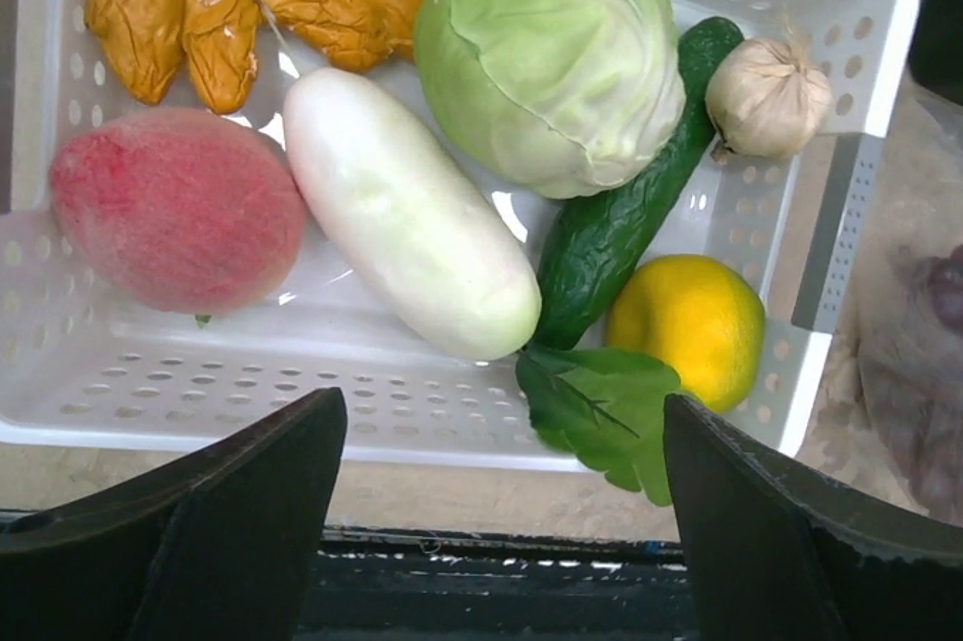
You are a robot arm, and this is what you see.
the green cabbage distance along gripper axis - 9.9cm
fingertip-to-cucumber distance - 13.3cm
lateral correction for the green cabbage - right: 1.2cm
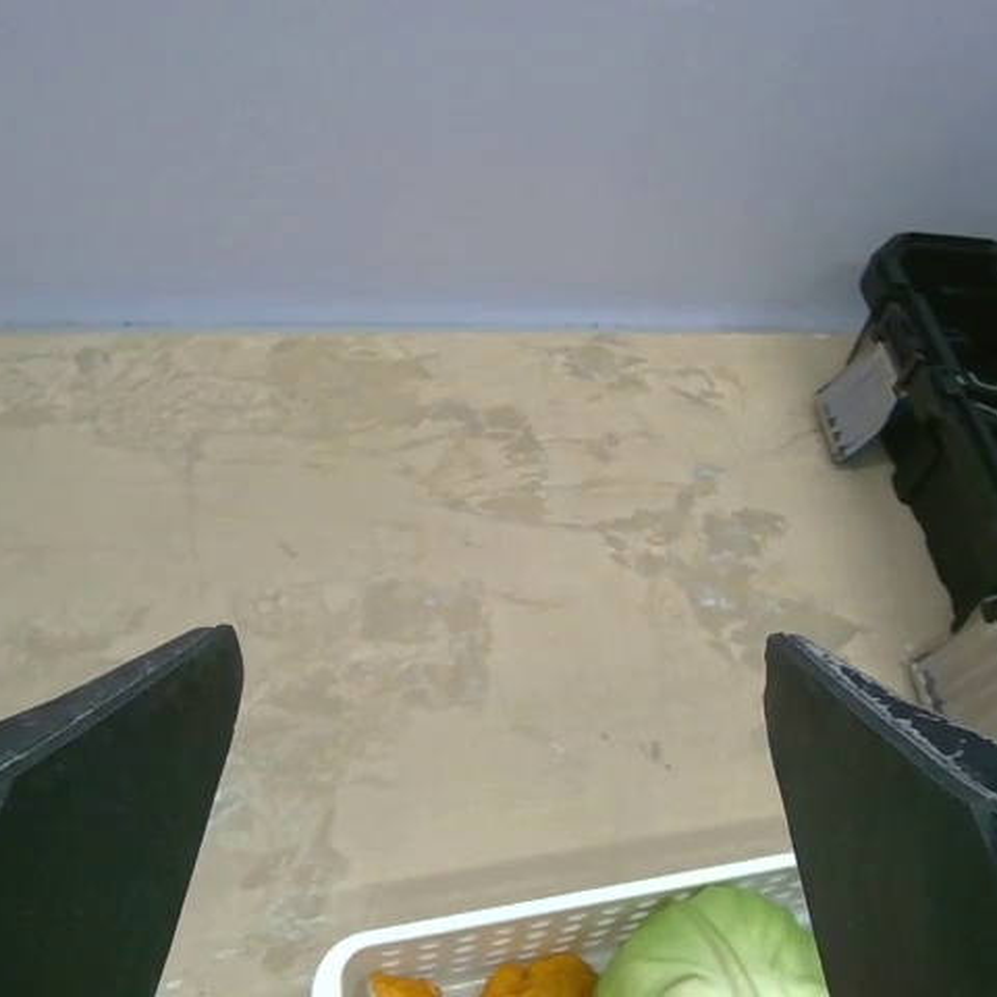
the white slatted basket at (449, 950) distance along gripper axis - 2.4cm
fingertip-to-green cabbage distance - 23.1cm
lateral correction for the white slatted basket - left: 3.0cm
